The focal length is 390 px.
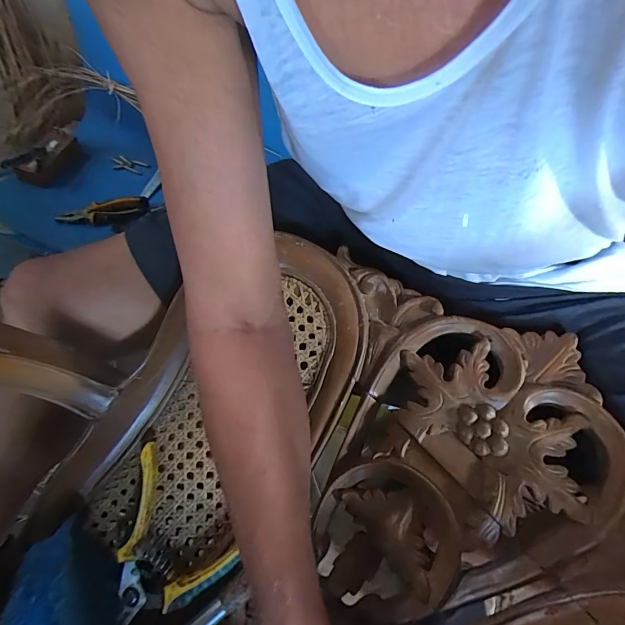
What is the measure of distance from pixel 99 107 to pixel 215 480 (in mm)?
820

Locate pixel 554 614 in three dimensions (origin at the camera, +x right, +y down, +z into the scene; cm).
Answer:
(17.5, 21.8, 28.5)

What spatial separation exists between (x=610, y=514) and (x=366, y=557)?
0.20m

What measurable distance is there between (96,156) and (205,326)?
2.307 feet

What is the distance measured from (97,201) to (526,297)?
2.464 ft

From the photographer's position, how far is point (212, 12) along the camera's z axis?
0.638 feet

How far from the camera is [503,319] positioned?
0.39m

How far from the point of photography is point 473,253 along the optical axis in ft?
1.05

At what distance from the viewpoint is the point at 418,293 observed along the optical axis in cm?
40.4

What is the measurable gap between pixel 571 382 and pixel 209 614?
0.38m

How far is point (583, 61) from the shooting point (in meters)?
0.18

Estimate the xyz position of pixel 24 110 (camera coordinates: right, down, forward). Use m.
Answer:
(-0.636, -0.447, 0.870)

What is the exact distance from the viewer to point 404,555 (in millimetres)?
335

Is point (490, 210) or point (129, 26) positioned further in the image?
point (490, 210)

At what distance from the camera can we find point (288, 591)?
0.25 metres

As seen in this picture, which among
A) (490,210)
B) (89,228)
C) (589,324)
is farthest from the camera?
(89,228)

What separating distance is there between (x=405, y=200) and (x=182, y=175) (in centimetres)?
15.6

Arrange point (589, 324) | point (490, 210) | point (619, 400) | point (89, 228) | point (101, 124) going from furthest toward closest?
point (101, 124), point (89, 228), point (589, 324), point (619, 400), point (490, 210)

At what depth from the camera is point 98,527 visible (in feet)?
1.26

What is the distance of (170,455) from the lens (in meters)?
0.39

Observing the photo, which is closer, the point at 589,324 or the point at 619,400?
the point at 619,400

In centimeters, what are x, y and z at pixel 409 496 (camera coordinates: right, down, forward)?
(8.6, 16.3, 34.9)

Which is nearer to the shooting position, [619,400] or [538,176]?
[538,176]
